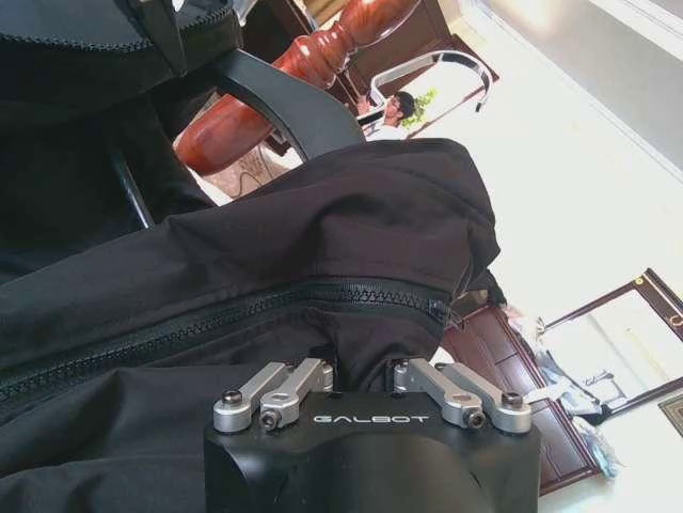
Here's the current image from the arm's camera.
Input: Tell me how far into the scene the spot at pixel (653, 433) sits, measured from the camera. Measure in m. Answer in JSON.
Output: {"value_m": 2.6}
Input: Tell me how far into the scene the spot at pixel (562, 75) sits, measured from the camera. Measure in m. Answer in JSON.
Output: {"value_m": 3.8}
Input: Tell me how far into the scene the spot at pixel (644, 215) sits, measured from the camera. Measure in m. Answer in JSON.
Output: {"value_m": 3.1}
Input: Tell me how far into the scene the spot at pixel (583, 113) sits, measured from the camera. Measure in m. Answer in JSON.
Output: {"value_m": 3.7}
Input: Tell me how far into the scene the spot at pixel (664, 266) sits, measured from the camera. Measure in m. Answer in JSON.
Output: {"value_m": 2.9}
